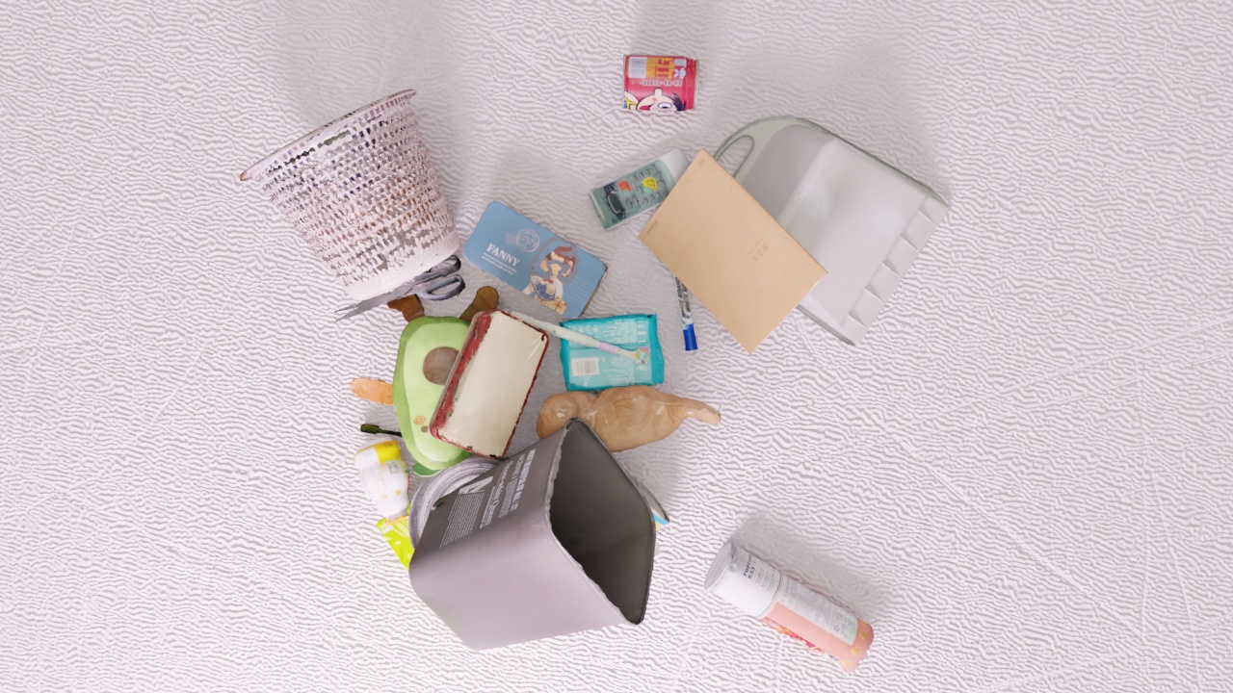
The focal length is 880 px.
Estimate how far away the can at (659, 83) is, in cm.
108.9
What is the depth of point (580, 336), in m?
1.085
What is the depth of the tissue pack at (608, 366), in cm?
112.9
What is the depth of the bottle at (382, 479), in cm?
114.0
